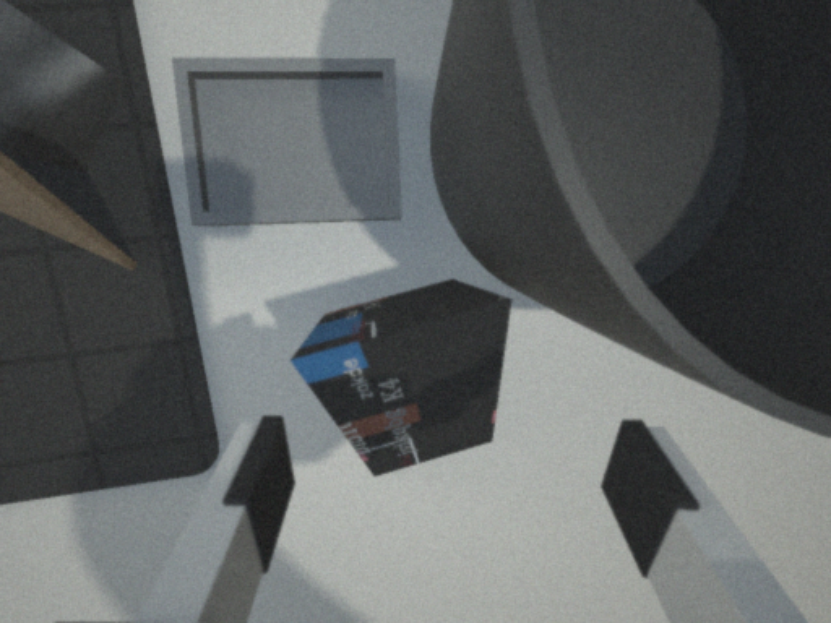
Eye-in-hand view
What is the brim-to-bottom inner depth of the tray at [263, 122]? About 1 centimetre
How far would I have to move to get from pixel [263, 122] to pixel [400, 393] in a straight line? About 15 centimetres
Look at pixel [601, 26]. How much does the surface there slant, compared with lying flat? About 0 deg
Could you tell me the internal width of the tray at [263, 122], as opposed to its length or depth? About 6 centimetres
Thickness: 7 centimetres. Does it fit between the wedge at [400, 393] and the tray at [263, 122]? No
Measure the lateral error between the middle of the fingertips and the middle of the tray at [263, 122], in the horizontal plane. About 12 centimetres
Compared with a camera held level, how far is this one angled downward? About 80 deg
